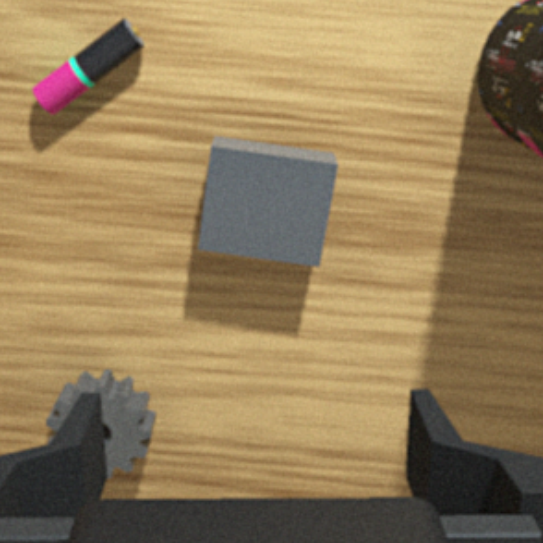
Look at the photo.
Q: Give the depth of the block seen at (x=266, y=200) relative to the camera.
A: 33.4 cm or so.
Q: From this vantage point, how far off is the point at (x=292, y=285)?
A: It's about 37.3 cm away.
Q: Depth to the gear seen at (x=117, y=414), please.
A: Around 37.4 cm.
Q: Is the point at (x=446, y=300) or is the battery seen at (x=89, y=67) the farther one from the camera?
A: Farther: the point at (x=446, y=300)
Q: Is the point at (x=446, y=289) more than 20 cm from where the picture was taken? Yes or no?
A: yes
